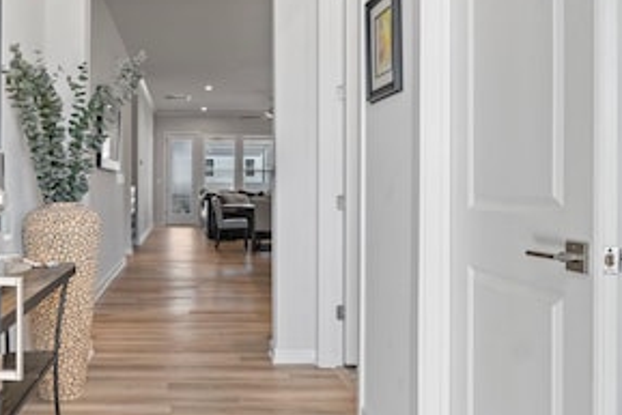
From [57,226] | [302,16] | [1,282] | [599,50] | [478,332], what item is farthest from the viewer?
[302,16]

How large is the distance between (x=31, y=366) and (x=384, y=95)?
163 centimetres

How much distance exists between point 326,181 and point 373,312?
1.21m

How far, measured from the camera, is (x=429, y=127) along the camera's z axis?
2.11 meters

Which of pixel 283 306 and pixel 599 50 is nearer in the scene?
pixel 599 50

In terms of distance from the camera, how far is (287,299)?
12.4ft

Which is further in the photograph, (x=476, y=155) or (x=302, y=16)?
(x=302, y=16)

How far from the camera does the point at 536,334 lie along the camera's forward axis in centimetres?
168

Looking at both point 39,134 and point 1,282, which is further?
point 39,134

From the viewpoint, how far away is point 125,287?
19.7 ft

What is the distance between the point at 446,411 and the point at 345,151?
1.82m

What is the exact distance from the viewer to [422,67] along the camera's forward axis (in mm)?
2096

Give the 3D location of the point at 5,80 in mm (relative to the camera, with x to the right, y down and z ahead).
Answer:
(-1360, -568, 2598)

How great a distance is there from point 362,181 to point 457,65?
2.63ft

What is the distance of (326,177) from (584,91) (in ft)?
7.41

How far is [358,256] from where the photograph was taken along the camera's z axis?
123 inches

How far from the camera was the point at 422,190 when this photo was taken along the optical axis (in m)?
2.11

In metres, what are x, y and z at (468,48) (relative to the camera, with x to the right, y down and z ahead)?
(0.44, -0.48, 2.01)

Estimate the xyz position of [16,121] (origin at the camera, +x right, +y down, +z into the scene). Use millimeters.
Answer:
(-1423, -417, 2833)

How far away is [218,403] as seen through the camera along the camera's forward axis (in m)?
2.99

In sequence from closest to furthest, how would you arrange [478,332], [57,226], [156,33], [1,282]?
[1,282]
[478,332]
[57,226]
[156,33]

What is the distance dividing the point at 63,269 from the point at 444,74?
1548mm

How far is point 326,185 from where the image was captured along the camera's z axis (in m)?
3.70
